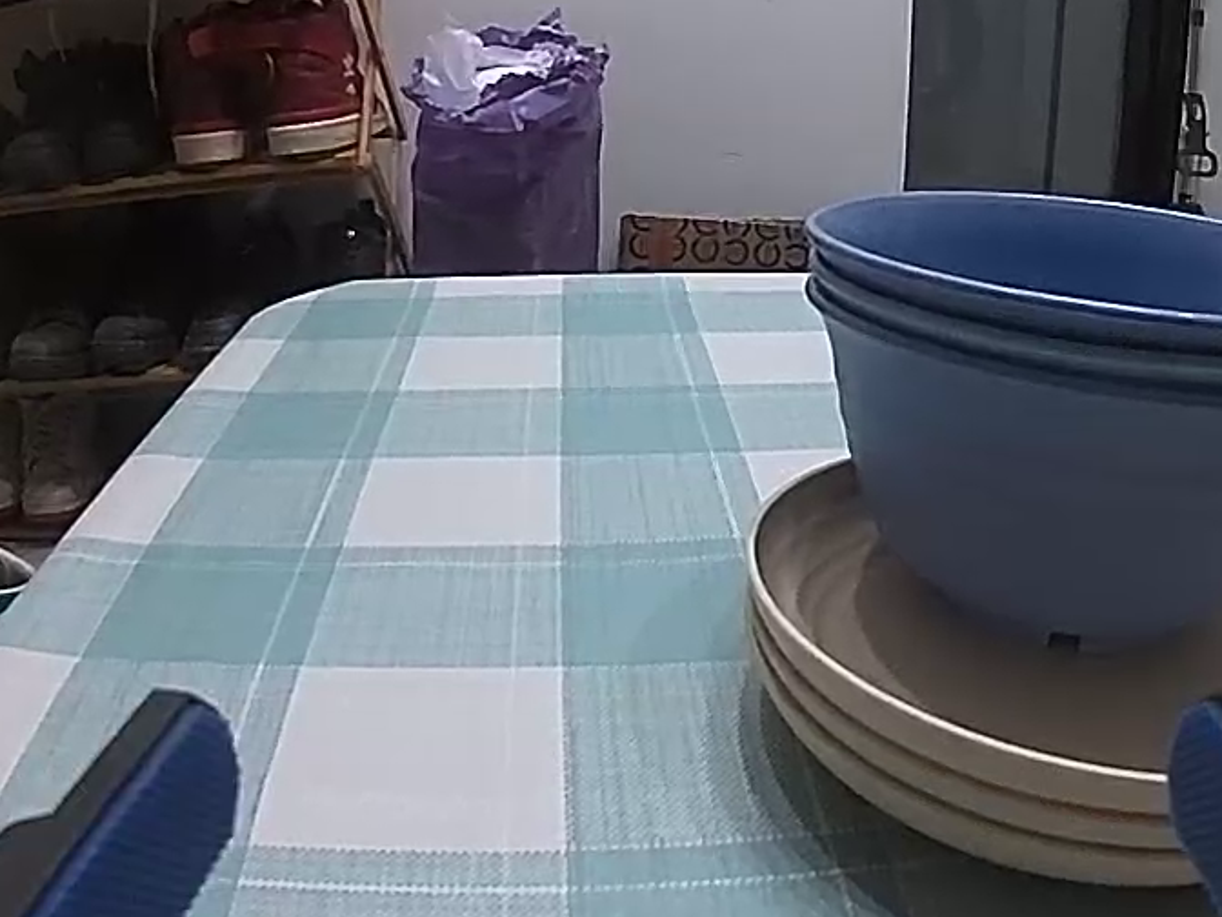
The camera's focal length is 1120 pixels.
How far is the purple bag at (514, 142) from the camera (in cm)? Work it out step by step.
Actual span ≈ 18.7 cm
Opposite edges: (414, 145), (600, 141)
Span in pixels = √((600 − 414)² + (145 − 141)²) = 186 px
Distance = focal length × actual span ÷ span in pixels = 1120 × 18.7 ÷ 186 = 112.6 cm
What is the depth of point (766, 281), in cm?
69.0
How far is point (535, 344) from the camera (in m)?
0.569
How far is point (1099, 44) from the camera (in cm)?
204.8
